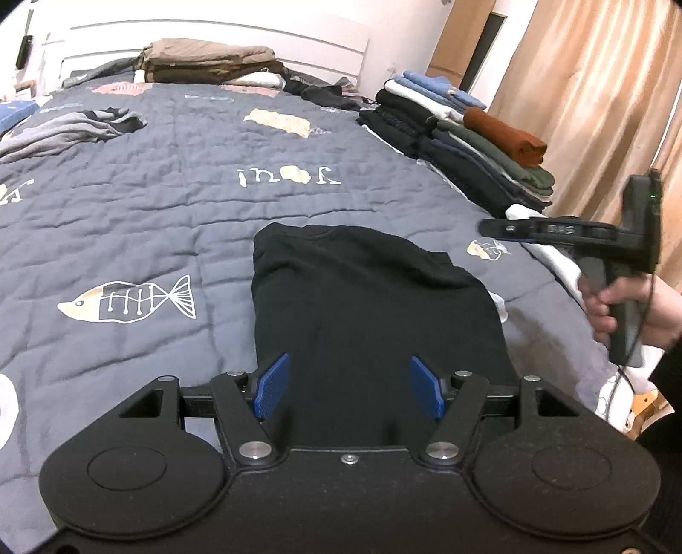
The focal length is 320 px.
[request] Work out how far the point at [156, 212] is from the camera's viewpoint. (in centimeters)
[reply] 33.9
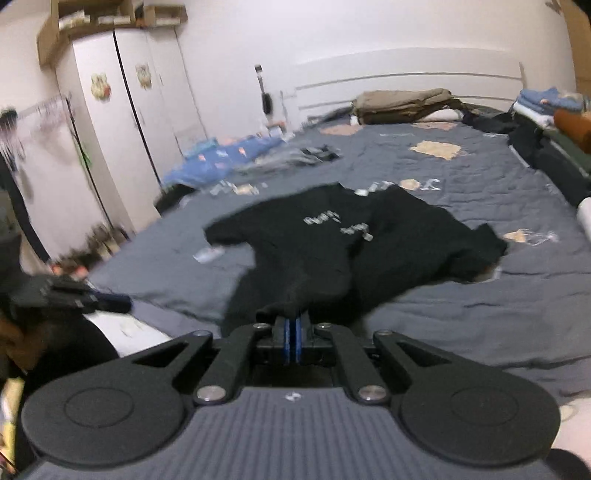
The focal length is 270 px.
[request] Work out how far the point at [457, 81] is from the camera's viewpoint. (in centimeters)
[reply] 133.4
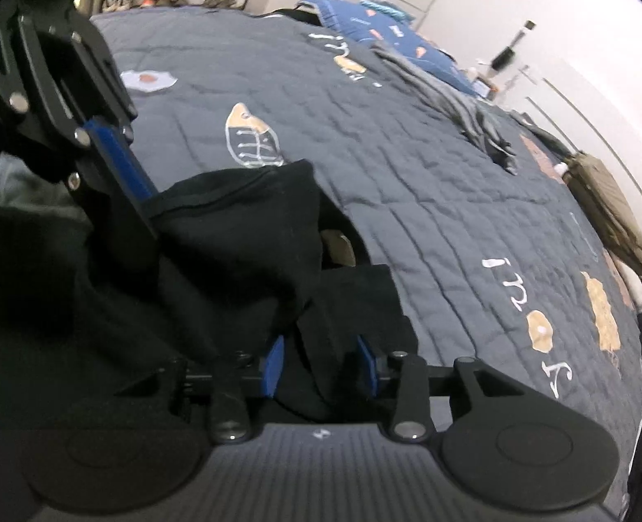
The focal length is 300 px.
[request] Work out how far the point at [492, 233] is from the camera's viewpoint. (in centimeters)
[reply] 36.3
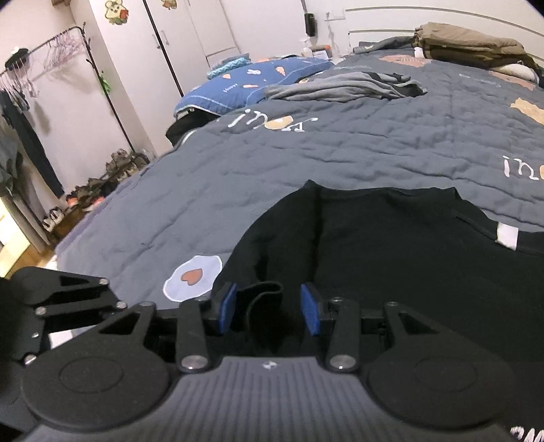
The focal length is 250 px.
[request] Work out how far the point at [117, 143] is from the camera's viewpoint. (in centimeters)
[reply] 177.2
